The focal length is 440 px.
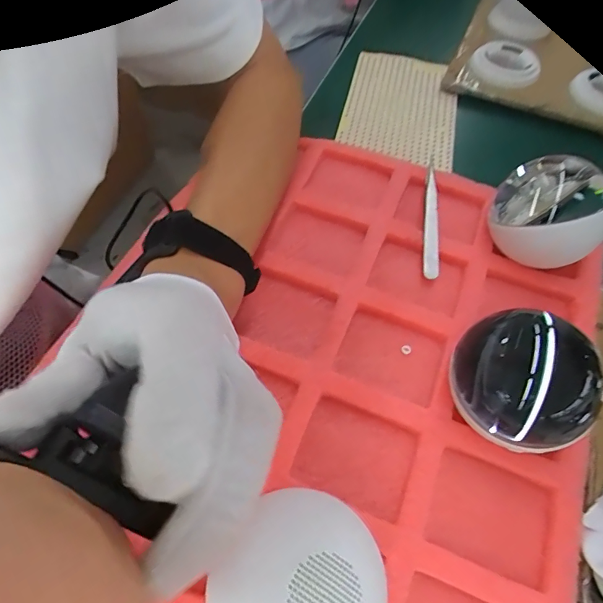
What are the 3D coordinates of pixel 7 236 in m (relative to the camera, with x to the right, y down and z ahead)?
(-0.169, -0.038, 0.253)

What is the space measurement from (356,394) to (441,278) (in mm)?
116

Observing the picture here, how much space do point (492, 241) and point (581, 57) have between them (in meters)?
0.294

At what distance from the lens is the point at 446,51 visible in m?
0.537

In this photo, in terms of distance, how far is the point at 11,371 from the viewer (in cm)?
33.2

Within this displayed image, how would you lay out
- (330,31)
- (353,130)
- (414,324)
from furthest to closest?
(330,31), (353,130), (414,324)

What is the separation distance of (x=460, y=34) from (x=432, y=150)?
0.220m

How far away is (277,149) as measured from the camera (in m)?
0.327

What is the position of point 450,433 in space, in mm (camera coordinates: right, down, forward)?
(89, 79, 264)

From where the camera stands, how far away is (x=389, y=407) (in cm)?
27.0

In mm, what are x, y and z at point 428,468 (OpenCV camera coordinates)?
(72, 94, 248)

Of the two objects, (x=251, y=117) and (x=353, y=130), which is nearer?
(x=251, y=117)

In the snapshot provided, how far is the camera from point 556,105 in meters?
0.492

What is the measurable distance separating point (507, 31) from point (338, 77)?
0.221 m

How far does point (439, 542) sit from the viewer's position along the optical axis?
0.230m

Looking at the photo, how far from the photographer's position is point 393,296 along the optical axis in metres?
0.308

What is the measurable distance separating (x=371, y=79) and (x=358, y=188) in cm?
20.1

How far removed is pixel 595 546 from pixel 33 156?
0.369 meters

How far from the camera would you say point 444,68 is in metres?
0.500

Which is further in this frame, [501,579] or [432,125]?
[432,125]

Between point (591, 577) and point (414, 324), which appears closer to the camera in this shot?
point (591, 577)

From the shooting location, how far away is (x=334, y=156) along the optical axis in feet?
1.293

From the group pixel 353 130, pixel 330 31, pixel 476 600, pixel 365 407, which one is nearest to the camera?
pixel 476 600
